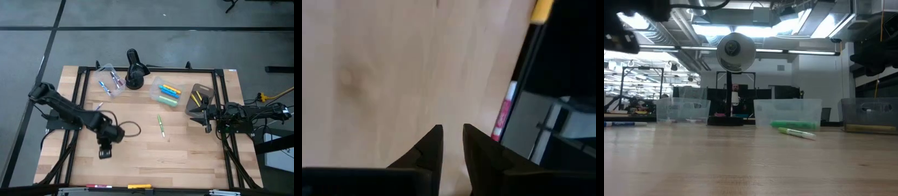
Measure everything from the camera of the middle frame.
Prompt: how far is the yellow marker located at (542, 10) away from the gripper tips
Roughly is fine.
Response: 0.25 metres

